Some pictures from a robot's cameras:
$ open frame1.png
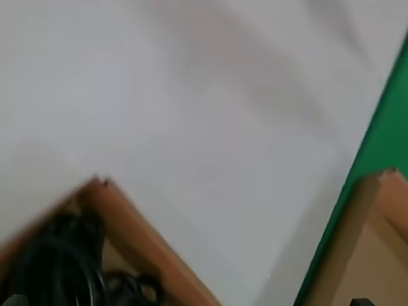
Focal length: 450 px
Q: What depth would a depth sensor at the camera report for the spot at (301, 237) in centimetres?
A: approx. 46.9 centimeters
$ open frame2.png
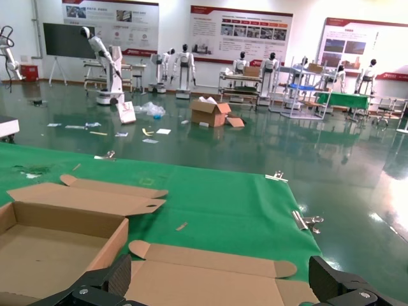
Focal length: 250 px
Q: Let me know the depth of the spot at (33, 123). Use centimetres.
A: approx. 390.7 centimeters
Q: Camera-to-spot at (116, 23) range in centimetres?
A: approx. 685.3 centimeters
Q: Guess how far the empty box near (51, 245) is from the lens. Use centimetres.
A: approx. 46.5 centimeters
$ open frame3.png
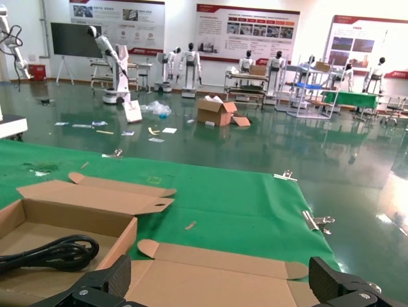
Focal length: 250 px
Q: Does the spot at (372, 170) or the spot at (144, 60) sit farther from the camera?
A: the spot at (144, 60)
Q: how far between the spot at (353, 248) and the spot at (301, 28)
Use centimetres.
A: approx. 607.9 centimeters
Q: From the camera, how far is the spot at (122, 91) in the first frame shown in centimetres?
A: approx. 38.9 centimeters
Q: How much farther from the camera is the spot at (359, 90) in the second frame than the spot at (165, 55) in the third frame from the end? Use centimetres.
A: 595.3 centimeters
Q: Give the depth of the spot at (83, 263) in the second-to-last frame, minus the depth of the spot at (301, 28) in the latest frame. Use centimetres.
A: -586.4 centimeters
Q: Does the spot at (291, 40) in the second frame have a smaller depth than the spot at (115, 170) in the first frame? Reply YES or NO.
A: NO
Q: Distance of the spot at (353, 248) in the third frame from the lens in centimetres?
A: approx. 183.7 centimeters
